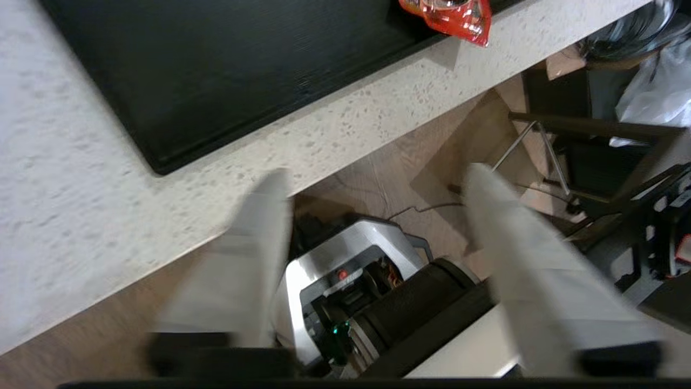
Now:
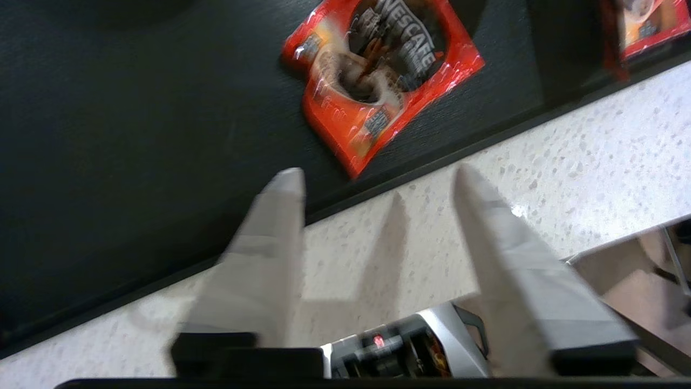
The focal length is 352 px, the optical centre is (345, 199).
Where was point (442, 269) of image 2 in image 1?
[462, 69]
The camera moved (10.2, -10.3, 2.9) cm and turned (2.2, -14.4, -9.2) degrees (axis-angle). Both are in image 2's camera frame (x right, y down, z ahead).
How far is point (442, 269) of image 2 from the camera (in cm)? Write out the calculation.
Match in image 1: (462, 69)
Lens distortion: small
Corrected for the turn = (462, 69) rotated by (-2.2, 14.4, 9.2) degrees = (591, 98)
Parallax in y = 98 - 269 = -171 px
Pixels from centre = 98 - 199 = -101 px
Depth = (focal length · move down - pixels from centre · move ahead) / parallax = (352 · (-10.3) - (-101) · 2.9) / (-171) = (-3625.6 - (-292.9)) / (-171) = -3332.7 / (-171) = 19.5 cm
